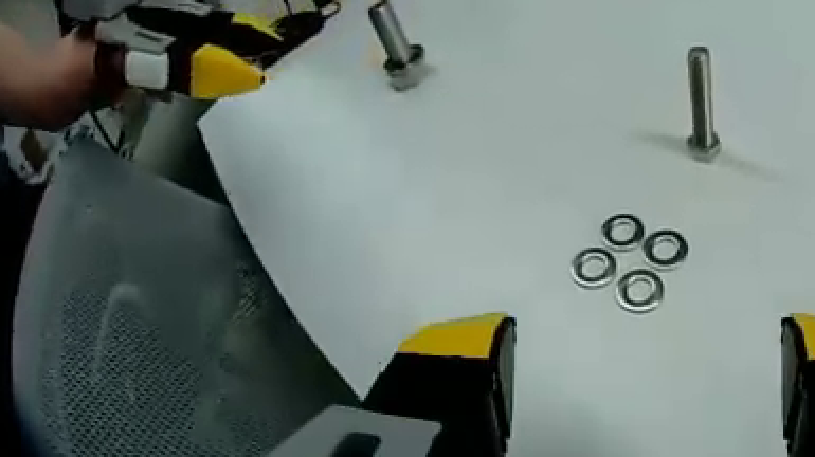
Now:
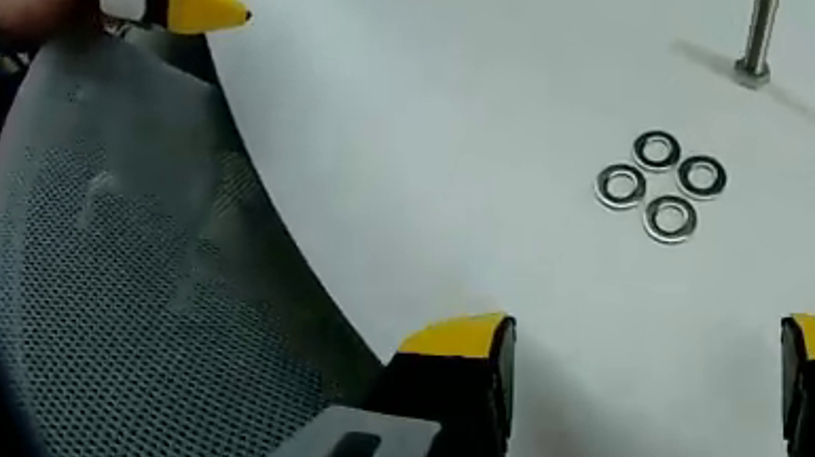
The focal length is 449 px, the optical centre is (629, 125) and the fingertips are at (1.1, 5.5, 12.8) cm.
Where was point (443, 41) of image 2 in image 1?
[426, 153]
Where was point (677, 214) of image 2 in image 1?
[646, 285]
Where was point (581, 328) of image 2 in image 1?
[570, 392]
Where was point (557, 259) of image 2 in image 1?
[543, 336]
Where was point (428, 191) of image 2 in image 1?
[425, 286]
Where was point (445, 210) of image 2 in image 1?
[442, 302]
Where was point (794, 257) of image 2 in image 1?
[761, 305]
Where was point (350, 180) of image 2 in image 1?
[354, 280]
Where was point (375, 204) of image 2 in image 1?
[379, 299]
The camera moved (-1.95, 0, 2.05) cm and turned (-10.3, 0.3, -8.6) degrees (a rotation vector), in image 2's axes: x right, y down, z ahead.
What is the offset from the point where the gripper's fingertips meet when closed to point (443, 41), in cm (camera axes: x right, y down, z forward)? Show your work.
In image 1: (426, 153)
Lens distortion: too large to triangulate
Estimated depth ~ 23.3 cm
Right of the camera ~ -10.4 cm
Down from the camera ~ -4.7 cm
Offset = (right, down, depth) - fingertips = (-10.4, -4.7, 23.3) - (1.1, 5.5, 12.8) = (-11.5, -10.2, 10.5) cm
Between the fingers? no
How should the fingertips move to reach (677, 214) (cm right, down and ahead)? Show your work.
In image 1: (646, 285)
Lens distortion: small
With the camera's turn undone = (646, 285) rotated by (10.3, -0.3, 8.6) degrees = (626, 199)
Shift in x = 626 - 677 = -51 px
Pixels from centre = 626 - 629 = -3 px
Depth = (focal length * move right - pixels from centre * move ahead) / shift = (449 * (-1.95) - (-3) * 2.05) / (-51) = (-875.55 - (-6.15)) / (-51) = -869.4 / (-51) = 17.0 cm
Right of the camera = (x - centre x) * depth / focal length = (677 - 629) * 17.0 / 449 = 1.8 cm
Down from the camera = (y - centre y) * depth / focal length = (214 - 125) * 17.0 / 449 = 3.4 cm
Offset = (right, down, depth) - fingertips = (1.8, 3.4, 17.0) - (1.1, 5.5, 12.8) = (0.7, -2.1, 4.2) cm
Between the fingers? no
